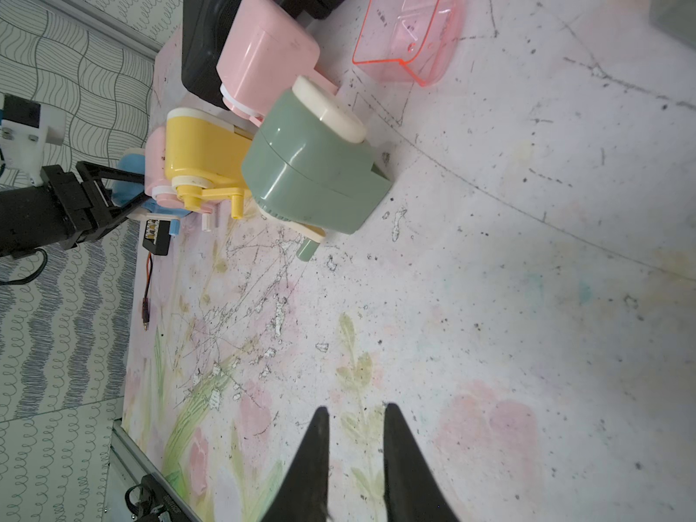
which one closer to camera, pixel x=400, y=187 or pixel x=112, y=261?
pixel x=400, y=187
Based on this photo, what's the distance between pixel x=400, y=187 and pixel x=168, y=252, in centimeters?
42.8
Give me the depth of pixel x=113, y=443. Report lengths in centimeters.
56.9
